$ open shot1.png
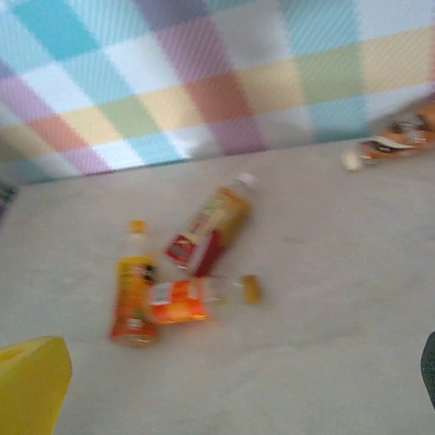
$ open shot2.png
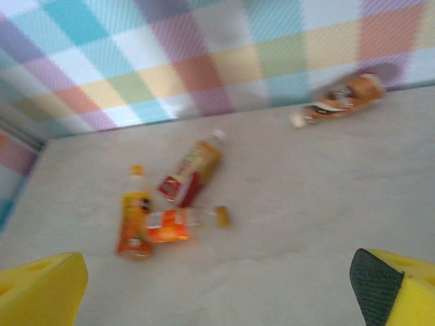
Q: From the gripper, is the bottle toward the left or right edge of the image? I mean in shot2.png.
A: left
